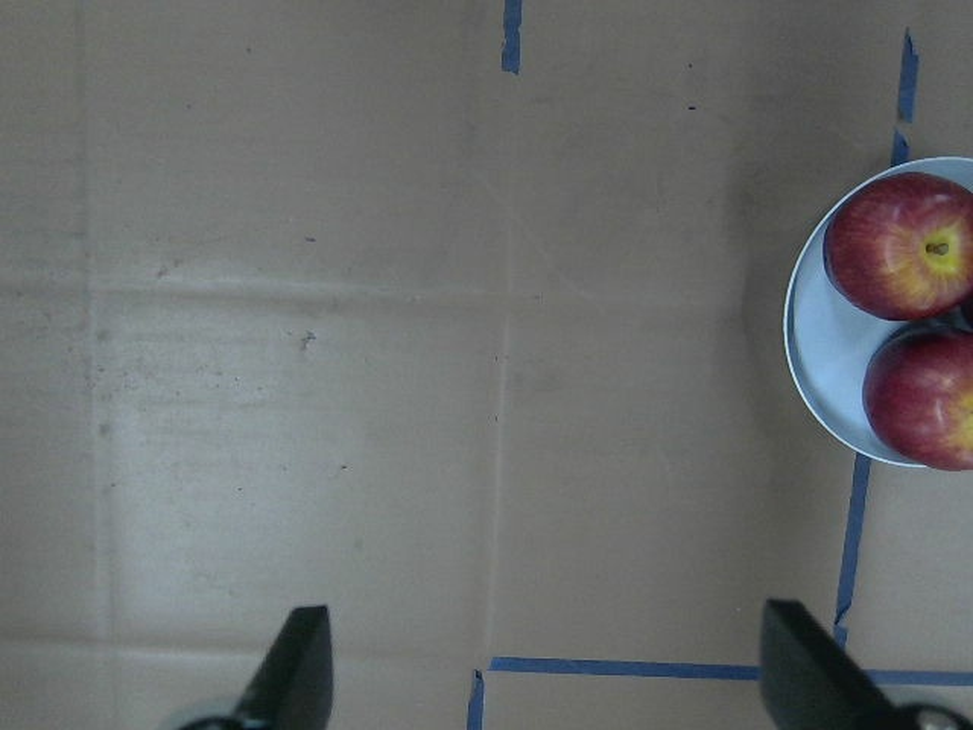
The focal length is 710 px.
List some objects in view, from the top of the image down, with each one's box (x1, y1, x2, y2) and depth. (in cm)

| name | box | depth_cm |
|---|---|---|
| white bowl | [783, 157, 973, 467] | 42.9 |
| red apple | [824, 172, 973, 319] | 35.9 |
| red apple | [864, 327, 973, 470] | 38.2 |

